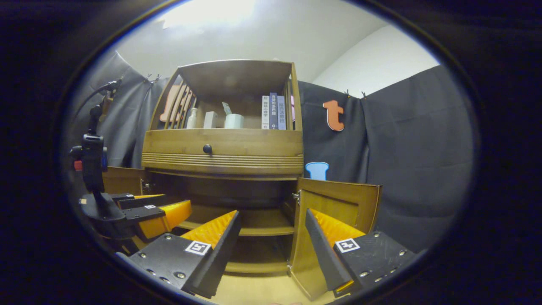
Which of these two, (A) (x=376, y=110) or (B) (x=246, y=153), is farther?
(A) (x=376, y=110)

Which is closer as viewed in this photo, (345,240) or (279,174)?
(345,240)

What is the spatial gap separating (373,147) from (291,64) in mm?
762

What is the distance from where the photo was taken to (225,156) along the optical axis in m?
0.355

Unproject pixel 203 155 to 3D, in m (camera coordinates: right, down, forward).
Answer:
(-0.192, -0.001, 0.348)

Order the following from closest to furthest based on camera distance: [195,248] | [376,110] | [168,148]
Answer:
1. [195,248]
2. [168,148]
3. [376,110]

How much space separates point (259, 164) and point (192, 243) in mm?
304

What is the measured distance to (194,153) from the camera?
345mm

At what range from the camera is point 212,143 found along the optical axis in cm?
35.7

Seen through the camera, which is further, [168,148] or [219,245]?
[168,148]

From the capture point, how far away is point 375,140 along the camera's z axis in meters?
0.721

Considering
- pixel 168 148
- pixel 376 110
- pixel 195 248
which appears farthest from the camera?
pixel 376 110

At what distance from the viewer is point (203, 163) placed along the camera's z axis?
1.127 feet

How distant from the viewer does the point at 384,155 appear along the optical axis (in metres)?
0.639

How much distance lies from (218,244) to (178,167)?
0.344 metres

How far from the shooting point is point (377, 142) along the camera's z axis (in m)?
0.699

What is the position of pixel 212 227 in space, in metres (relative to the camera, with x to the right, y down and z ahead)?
(-0.054, 0.075, 0.101)

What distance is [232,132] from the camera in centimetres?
37.0

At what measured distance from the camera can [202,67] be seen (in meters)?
0.416

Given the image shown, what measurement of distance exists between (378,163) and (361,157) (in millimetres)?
166

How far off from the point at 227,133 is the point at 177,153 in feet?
0.558

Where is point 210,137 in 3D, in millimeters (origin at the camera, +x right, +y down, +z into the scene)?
(-175, -60, 359)
